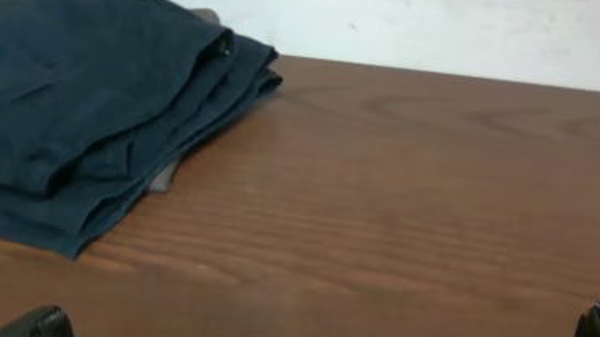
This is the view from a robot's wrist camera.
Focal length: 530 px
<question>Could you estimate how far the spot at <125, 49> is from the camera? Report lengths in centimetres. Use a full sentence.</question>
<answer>From where the picture was taken, the spot at <125, 49> is about 44.9 centimetres away.</answer>
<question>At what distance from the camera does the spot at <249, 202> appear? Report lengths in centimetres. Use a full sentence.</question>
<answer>Relative to the camera, the spot at <249, 202> sits at a depth of 39.0 centimetres.</answer>
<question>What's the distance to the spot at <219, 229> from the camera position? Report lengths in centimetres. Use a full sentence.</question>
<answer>From the lens, the spot at <219, 229> is about 36.3 centimetres away.</answer>
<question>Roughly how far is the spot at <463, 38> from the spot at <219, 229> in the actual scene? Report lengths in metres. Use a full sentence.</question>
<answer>The vector from the spot at <463, 38> to the spot at <219, 229> has a length of 0.372 metres.</answer>
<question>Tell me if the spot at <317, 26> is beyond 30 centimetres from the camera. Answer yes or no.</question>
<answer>Yes.</answer>
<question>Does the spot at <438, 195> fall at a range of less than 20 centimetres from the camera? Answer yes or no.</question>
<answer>No.</answer>
